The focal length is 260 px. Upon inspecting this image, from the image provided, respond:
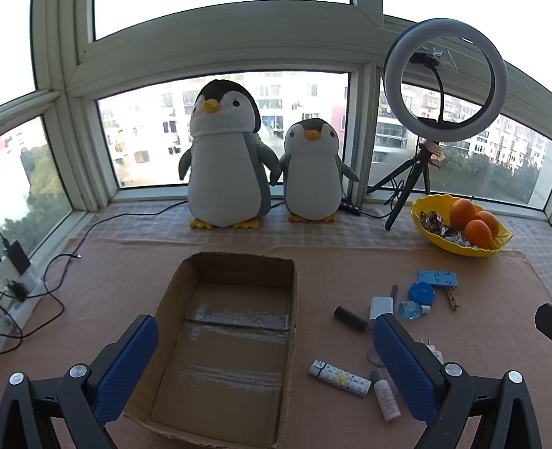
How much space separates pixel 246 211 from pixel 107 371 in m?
0.47

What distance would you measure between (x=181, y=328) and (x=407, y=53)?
54.0cm

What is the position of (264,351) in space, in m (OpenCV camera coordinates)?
(-0.014, 0.165, 0.308)

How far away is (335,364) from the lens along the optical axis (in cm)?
29.3

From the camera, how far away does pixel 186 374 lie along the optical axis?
27.5cm

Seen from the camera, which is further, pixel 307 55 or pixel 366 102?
pixel 366 102

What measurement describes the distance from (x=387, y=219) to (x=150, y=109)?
636 mm

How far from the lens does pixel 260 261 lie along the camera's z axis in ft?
1.23

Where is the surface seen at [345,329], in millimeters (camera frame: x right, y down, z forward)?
(101, 149, 337)

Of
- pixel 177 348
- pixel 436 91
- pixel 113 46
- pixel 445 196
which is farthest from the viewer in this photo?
pixel 445 196

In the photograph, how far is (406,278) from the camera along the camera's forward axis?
16.27 inches

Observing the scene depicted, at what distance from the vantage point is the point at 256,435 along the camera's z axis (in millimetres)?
215

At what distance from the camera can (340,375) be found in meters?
0.27

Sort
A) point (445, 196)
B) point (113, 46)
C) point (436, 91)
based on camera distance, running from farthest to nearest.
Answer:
point (445, 196) → point (436, 91) → point (113, 46)

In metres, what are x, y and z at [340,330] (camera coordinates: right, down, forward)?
(0.094, 0.149, 0.337)

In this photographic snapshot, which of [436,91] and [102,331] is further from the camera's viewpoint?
[436,91]

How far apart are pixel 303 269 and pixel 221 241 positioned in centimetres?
17.7

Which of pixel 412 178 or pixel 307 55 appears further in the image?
pixel 412 178

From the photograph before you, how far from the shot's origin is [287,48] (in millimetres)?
409

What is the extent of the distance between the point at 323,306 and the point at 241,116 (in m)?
0.36

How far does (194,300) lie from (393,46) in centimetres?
51.1

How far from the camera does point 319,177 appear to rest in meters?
0.50

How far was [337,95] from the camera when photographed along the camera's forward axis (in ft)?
1.68
